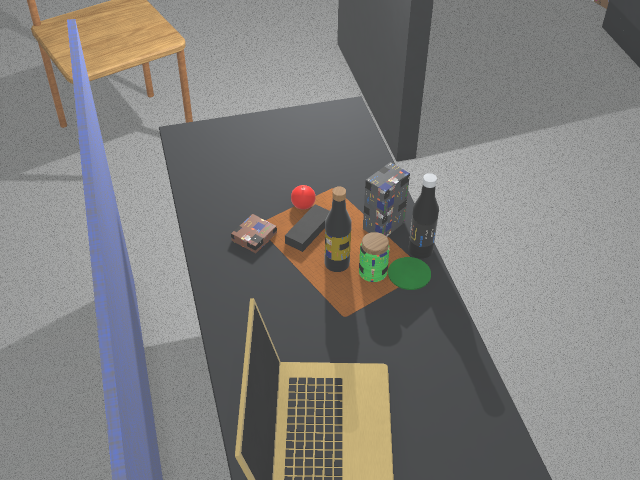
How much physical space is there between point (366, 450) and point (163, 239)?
58.94 inches

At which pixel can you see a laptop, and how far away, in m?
[311,416], 1.709 m

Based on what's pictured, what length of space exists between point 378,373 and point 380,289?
0.246 metres

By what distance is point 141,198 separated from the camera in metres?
3.093

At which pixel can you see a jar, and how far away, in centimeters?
[374, 257], 191.4 centimeters

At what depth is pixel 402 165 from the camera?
3232mm

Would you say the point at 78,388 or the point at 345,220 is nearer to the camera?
the point at 345,220

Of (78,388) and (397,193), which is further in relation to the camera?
(78,388)

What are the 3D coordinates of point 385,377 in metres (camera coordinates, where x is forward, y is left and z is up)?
(1.777, -0.137, -0.289)

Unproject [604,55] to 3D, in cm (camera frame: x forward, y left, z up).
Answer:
(376.9, -126.6, 82.1)

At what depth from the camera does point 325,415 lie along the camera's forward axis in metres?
1.710

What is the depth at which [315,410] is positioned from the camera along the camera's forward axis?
171.9cm

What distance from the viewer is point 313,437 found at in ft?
5.492

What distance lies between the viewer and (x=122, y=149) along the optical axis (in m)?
3.289

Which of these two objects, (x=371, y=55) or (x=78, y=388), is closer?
(x=78, y=388)

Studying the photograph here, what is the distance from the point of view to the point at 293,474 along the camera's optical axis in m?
1.618

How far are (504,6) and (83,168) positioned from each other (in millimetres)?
2884

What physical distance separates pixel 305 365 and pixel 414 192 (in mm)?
1450

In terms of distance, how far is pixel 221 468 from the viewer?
232.9cm
